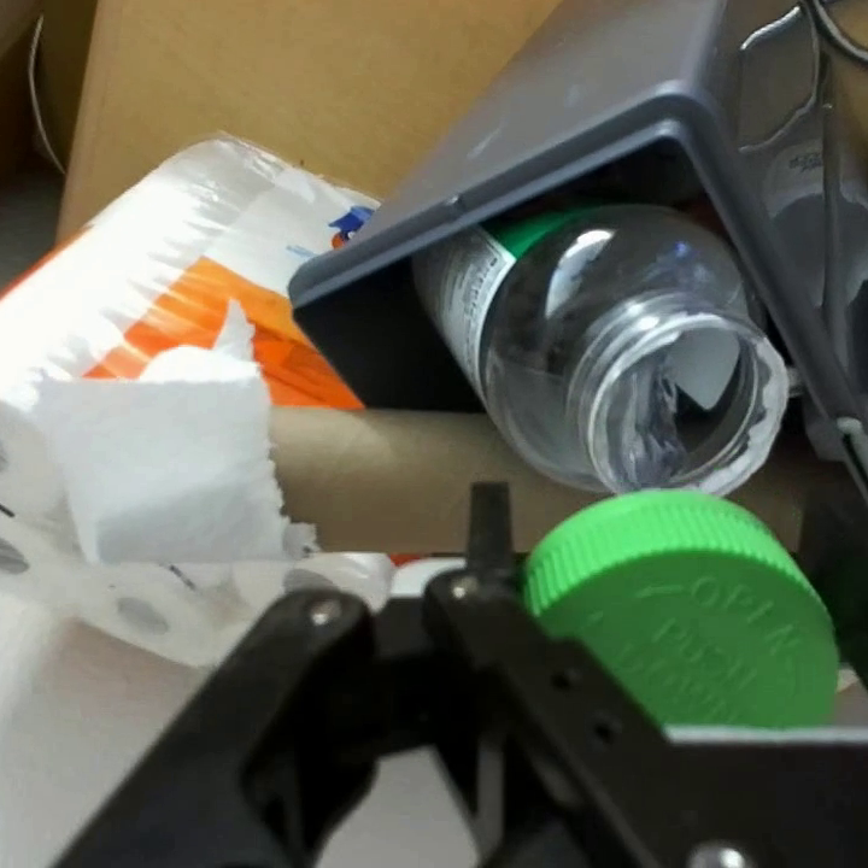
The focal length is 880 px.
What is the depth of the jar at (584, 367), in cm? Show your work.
True size ≈ 7.4 cm
Edge pixels: (487, 414), (745, 291)
Size in pixels = √((745 − 487)² + (414 − 291)²) = 286 px
Distance = focal length × true size / size in pixels = 880 × 7.4 / 286 = 22.8 cm
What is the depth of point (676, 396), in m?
0.224
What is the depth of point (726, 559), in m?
0.137
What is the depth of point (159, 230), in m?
0.583
